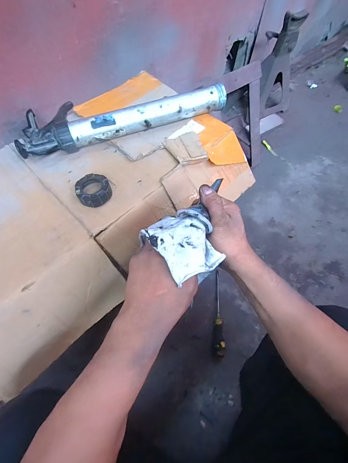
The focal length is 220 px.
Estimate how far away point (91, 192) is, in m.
0.432
